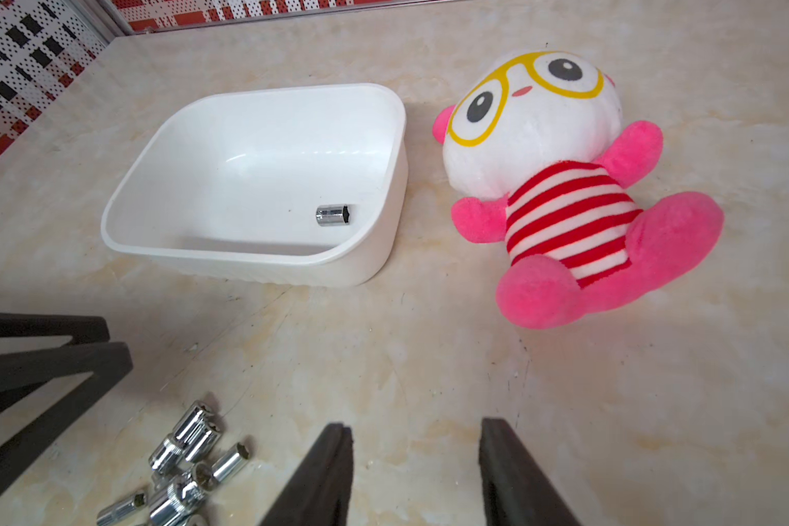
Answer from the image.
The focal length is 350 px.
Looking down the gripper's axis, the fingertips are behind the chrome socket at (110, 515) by 66 millimetres.
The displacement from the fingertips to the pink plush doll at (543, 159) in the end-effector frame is 79 millimetres to the right, 41 millimetres up and 147 millimetres forward.
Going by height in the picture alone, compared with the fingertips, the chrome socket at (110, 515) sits lower.
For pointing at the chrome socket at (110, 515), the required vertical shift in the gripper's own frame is down.
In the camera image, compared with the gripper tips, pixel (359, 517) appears lower.
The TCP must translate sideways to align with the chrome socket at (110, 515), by 196 millimetres to the left.
